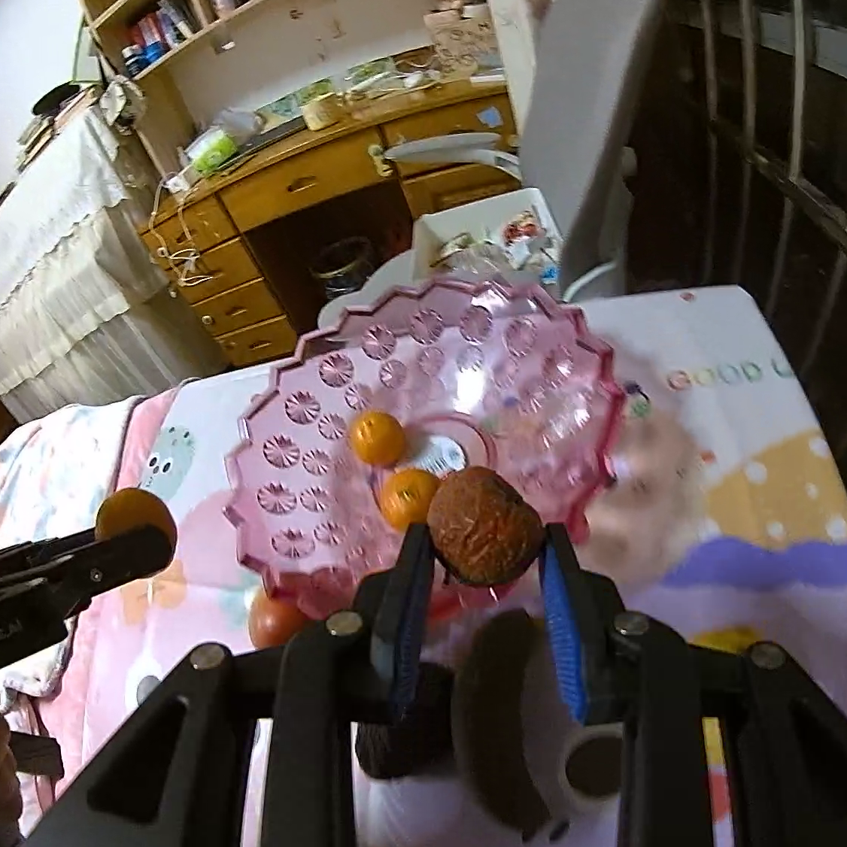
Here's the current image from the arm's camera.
Is the orange @ <377, 435> more than 0.019m in width?
a. No
b. Yes
b.
Compute the depth of the orange @ <377, 435> in camera coordinates.
a. 0.170m
b. 0.622m
c. 0.089m
d. 0.325m
d.
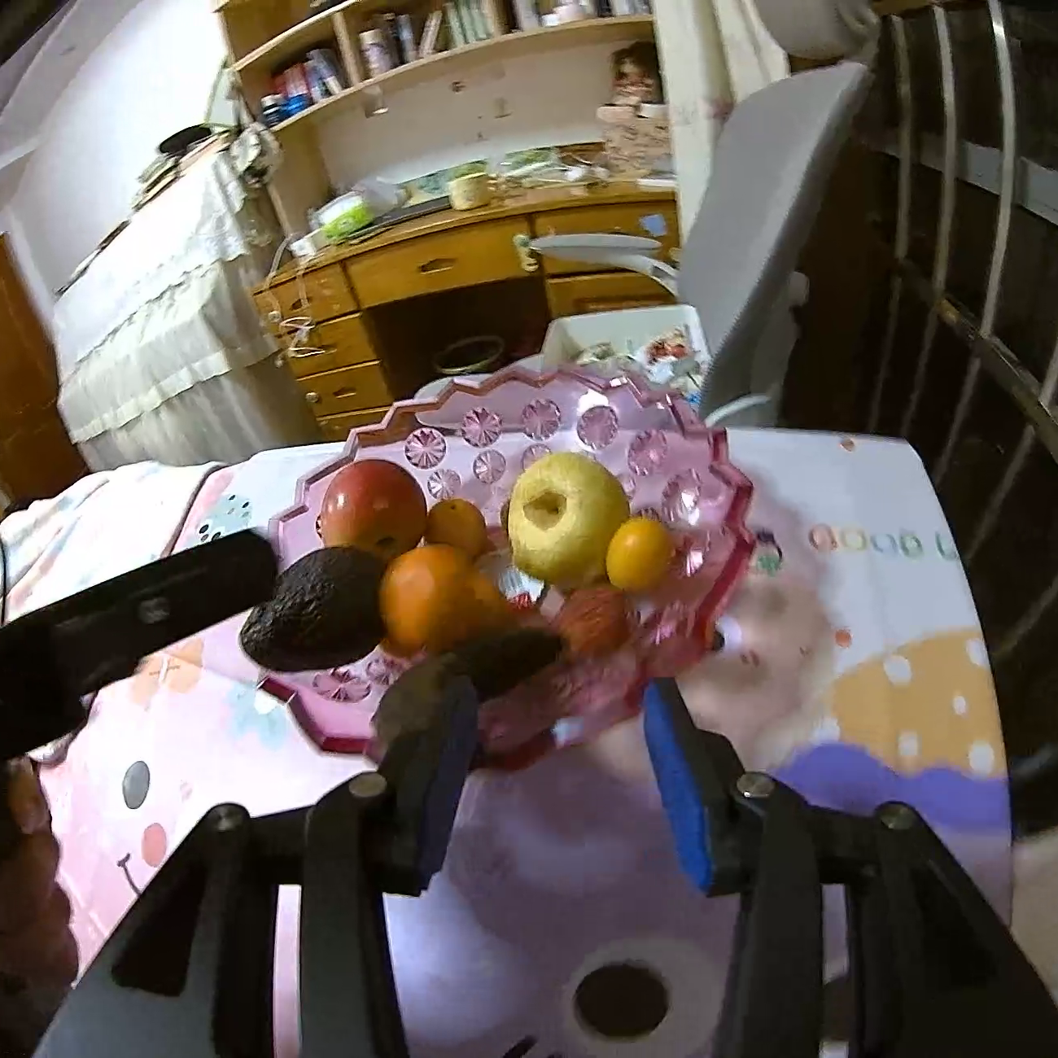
Is the small orange fruit @ <640, 548> more than 0.02m in width?
a. No
b. Yes
b.
Compute the depth of the red apple in camera coordinates.
a. 0.179m
b. 0.127m
c. 0.252m
c.
